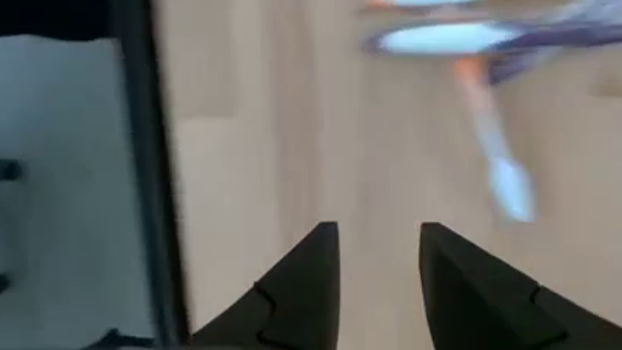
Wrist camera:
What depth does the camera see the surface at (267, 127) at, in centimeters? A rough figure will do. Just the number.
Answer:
29
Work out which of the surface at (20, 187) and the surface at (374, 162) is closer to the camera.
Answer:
surface at (374, 162)
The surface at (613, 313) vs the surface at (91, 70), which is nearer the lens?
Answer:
surface at (613, 313)
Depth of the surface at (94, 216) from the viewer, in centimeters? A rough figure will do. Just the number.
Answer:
140
